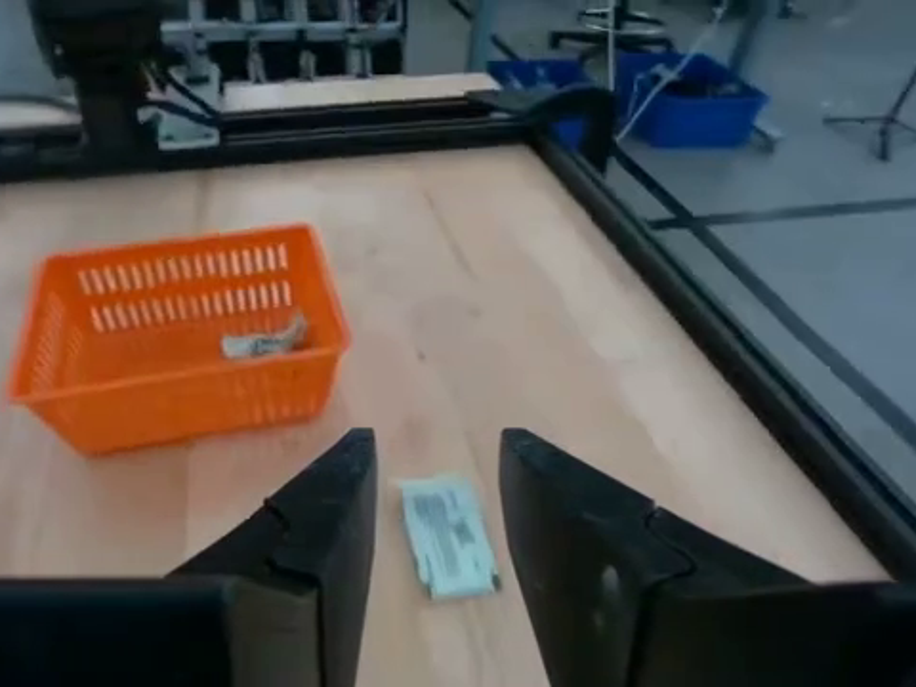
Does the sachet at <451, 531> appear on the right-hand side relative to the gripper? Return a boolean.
True
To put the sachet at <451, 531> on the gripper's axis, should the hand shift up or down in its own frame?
Down.
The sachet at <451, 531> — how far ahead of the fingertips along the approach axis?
~13.6 cm.
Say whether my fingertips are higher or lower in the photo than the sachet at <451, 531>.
Higher.
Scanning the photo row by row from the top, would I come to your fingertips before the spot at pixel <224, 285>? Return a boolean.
False.
